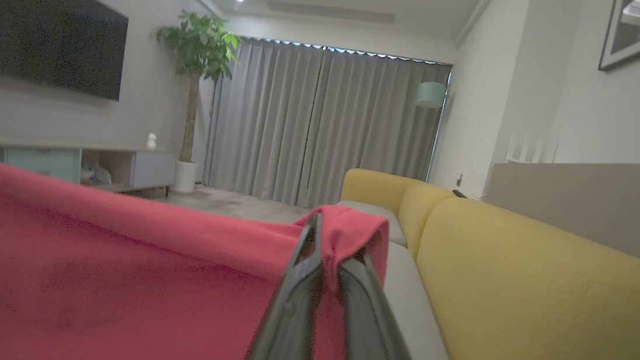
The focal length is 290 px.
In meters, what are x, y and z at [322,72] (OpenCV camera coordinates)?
(0.038, -1.363, 3.721)

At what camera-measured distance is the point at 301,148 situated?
3.813 meters

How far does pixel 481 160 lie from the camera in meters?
1.769

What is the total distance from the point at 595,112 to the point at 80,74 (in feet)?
10.448

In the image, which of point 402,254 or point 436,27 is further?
point 436,27

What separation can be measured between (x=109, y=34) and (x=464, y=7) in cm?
311.6

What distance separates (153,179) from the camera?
2717 millimetres

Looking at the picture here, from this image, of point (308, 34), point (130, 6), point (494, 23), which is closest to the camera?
point (494, 23)

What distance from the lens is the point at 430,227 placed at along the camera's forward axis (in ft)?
4.519

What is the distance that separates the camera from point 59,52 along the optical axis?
1992 mm

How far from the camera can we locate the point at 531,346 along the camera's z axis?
17.60 inches

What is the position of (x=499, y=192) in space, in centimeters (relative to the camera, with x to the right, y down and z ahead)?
(91.4, 6.5, 142.5)

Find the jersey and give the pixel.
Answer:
[350,229]

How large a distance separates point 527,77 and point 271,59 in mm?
3039

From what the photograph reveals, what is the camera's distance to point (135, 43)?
2.684m

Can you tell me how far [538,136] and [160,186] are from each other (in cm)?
306.1

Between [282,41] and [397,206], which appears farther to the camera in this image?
[282,41]

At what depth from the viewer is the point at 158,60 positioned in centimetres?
297.4
